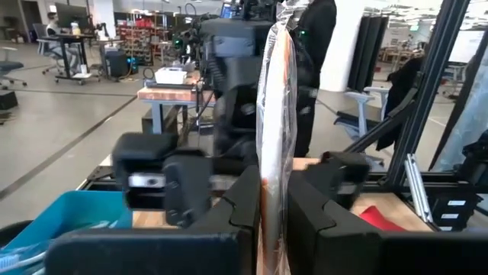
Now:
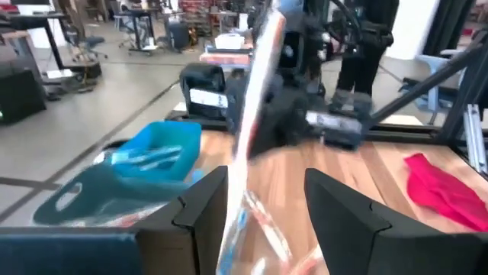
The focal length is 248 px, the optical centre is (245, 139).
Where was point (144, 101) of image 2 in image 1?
[72, 137]
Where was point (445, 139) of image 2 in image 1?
[391, 186]
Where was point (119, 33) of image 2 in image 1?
[43, 59]
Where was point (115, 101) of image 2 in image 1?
[34, 136]
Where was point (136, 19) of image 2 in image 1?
[66, 45]
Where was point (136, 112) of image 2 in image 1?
[62, 149]
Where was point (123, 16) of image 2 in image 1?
[48, 40]
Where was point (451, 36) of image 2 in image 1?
[367, 74]
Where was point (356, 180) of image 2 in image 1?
hidden
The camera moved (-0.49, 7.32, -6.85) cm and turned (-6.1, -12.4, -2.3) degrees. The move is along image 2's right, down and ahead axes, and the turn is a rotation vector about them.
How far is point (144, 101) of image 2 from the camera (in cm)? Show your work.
Match in image 1: (72, 137)
Lens distortion: small
With the camera's turn undone = (72, 137) rotated by (6.1, 12.4, 2.3) degrees = (142, 107)
Shift in y = 107 - 101 = 6 px, too small to triangulate
Estimated depth ~ 320.2 cm
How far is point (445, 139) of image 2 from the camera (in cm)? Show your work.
Match in image 1: (391, 186)
Lens distortion: small
With the camera's turn undone = (391, 186) rotated by (6.1, 12.4, 2.3) degrees = (470, 173)
Shift in y = 173 - 139 = 34 px
Pixels from centre = 173 - 139 = 34 px
Depth = (focal length * move down - pixels from centre * move ahead) / shift = (248 * 7.32 - 34 * (-6.85)) / 34 = (1815.36 - (-232.9)) / 34 = 2048.26 / 34 = 60.2 cm
